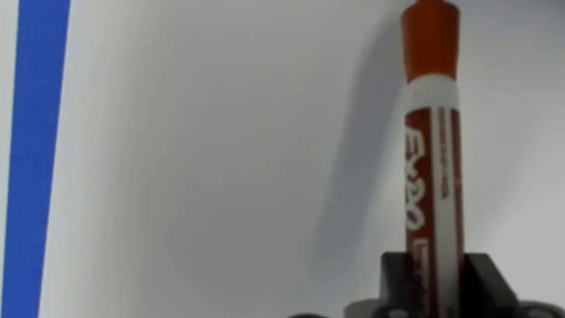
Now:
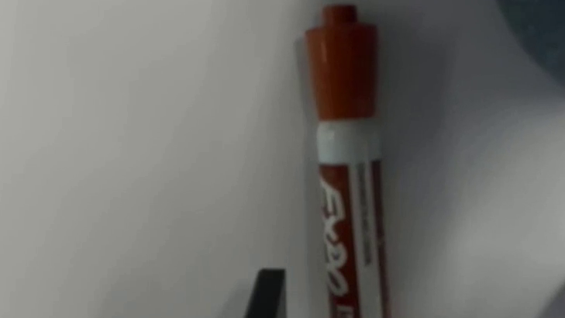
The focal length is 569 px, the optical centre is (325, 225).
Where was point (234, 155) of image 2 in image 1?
[345, 101]
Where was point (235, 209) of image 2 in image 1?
[345, 140]
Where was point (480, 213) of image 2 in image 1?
[529, 143]
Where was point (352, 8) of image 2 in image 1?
out of view
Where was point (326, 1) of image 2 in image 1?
out of view
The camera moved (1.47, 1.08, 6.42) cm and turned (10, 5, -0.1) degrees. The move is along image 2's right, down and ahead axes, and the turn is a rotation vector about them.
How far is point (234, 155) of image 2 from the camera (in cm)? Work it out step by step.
Match in image 1: (345, 101)
Lens distortion: small
With the camera's turn undone = (345, 101) rotated by (-10, -5, 0.1) degrees = (295, 202)
Shift in x = 295 − 234 = 61 px
Pixels from centre = 295 − 325 = -30 px
Depth = (focal length × move right − pixels from centre × move ahead) / shift = (569 × 1.47 − (-30) × 6.42) / 61 = (836.43 − (-192.6)) / 61 = 1029.03 / 61 = 16.9 cm
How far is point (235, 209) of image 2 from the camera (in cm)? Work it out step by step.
Match in image 1: (345, 140)
Lens distortion: small
With the camera's turn undone = (345, 140) rotated by (-10, -5, 0.1) degrees = (295, 240)
Shift in x = 295 − 235 = 60 px
Pixels from centre = 295 − 325 = -30 px
Depth = (focal length × move right − pixels from centre × move ahead) / shift = (569 × 1.47 − (-30) × 6.42) / 60 = (836.43 − (-192.6)) / 60 = 1029.03 / 60 = 17.2 cm
